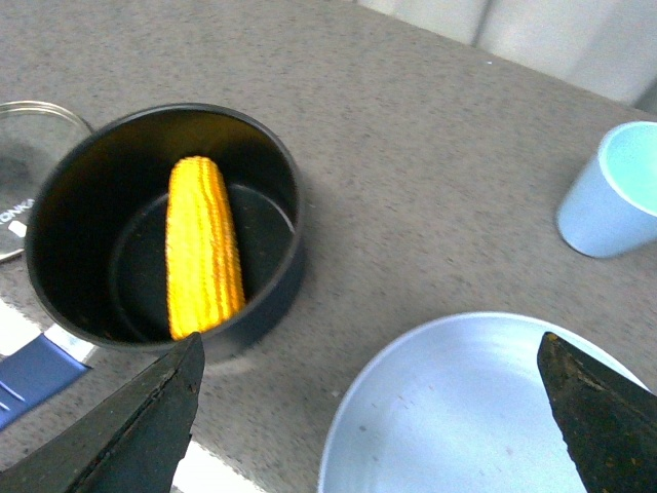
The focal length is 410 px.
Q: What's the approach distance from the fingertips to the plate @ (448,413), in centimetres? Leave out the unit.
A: 10.5
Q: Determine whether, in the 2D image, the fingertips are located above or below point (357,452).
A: Above
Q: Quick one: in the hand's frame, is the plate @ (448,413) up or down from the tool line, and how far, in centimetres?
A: down 15.9
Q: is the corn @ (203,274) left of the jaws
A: Yes
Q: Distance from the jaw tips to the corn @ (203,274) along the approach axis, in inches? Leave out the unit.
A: 6.1
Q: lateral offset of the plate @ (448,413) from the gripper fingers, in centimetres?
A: right 7.1
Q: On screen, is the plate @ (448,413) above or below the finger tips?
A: Below
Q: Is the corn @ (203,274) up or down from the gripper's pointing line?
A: down
